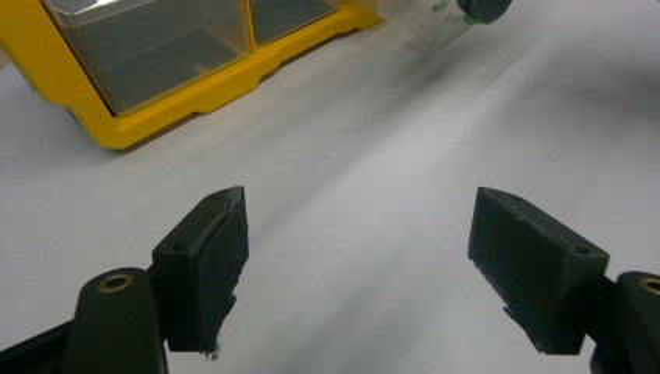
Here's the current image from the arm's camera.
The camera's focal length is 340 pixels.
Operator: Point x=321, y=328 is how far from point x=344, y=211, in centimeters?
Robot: Around 7.5 centimeters.
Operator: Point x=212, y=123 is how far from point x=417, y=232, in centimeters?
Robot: Around 17.6 centimeters.
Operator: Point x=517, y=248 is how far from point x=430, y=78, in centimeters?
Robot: Around 26.0 centimeters.
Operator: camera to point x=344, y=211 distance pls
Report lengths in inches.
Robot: Around 8.8 inches.
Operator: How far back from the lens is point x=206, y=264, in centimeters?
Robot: Around 7.1 centimeters.
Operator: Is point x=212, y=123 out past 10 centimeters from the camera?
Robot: Yep.
